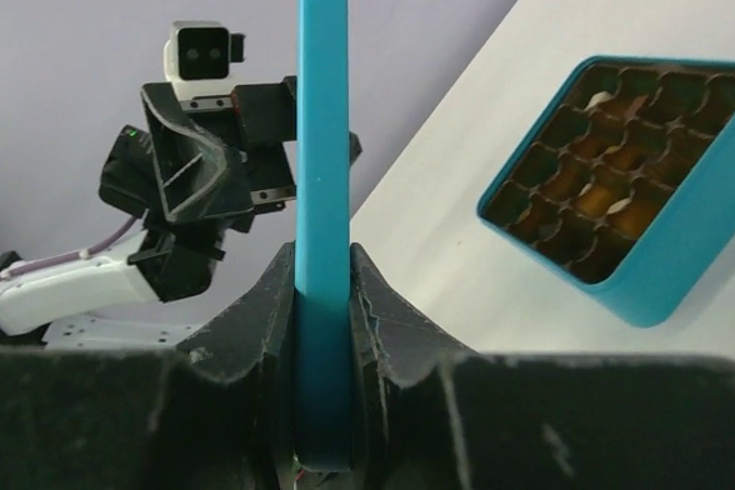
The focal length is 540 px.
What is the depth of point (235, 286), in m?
0.93
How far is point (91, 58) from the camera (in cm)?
76.7
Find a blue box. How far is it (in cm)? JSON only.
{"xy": [664, 140], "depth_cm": 39.6}
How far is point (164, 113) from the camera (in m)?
0.36
